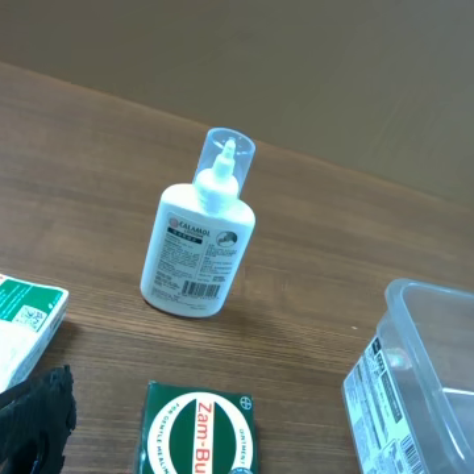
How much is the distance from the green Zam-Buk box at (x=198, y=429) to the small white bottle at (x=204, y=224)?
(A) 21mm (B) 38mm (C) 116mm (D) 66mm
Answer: (C) 116mm
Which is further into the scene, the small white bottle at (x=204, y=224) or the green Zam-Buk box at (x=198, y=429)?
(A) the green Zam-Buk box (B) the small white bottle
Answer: (B) the small white bottle
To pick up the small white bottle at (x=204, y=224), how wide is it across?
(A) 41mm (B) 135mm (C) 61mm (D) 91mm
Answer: (C) 61mm
